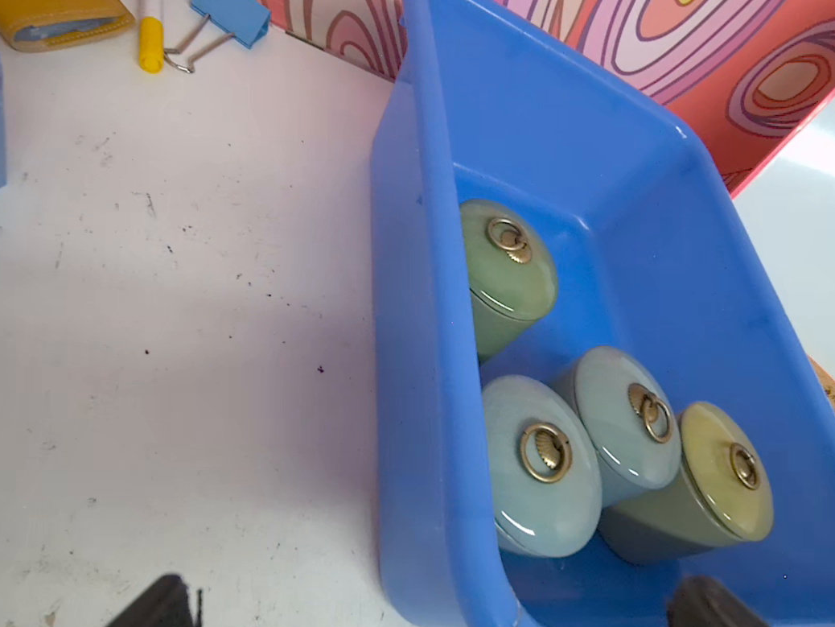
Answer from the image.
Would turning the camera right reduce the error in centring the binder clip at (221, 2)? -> no
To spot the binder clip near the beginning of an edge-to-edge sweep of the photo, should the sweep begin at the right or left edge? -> left
